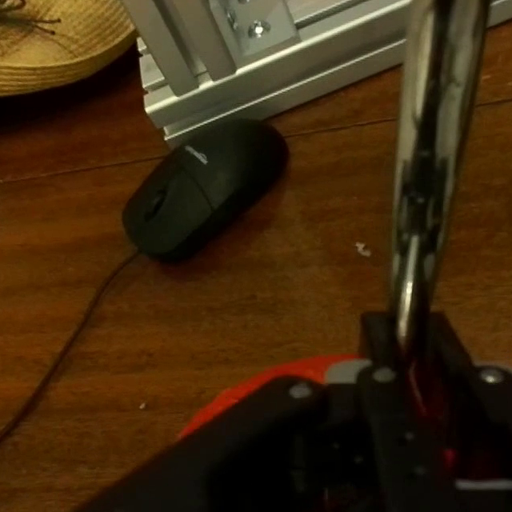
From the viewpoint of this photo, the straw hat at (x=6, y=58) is 39.5 cm away.
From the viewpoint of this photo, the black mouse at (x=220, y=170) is 31.7 cm away.
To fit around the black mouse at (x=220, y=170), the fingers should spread 5.3 cm.
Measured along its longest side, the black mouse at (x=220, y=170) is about 10.3 cm.
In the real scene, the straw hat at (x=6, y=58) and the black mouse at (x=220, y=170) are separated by 19.5 cm, point to point.
